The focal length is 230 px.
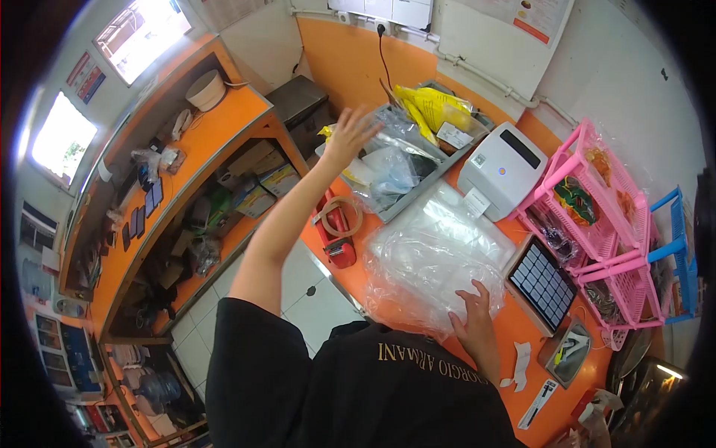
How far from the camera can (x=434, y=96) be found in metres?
0.535

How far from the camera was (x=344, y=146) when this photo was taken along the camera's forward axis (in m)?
0.440

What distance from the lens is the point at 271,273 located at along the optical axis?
31.4 cm

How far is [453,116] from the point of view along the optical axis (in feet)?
1.686

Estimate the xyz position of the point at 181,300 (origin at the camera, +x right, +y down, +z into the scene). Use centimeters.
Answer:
(-145.0, 60.0, 132.7)

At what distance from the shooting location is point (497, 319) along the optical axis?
487 mm

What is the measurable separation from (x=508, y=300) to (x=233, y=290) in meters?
0.603

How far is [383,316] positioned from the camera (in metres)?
0.493

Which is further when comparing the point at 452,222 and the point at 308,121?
the point at 308,121

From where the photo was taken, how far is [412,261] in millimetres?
554

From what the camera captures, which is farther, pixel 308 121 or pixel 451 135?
pixel 308 121

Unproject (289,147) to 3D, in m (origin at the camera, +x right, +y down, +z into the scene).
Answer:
(-0.374, -0.397, 1.068)

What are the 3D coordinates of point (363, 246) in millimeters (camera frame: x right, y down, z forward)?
(2, 52, 581)

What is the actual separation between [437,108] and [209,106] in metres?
1.117

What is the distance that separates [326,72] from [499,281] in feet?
5.196

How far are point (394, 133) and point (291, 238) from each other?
424mm

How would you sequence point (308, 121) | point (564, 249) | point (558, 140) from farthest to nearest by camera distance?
point (308, 121), point (558, 140), point (564, 249)

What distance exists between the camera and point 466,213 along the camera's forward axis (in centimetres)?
55.8

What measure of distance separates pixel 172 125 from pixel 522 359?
5.954 ft

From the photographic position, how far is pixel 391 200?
1.745ft

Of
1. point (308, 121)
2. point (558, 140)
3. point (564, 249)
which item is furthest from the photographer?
point (308, 121)

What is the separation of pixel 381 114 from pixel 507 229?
1.648ft
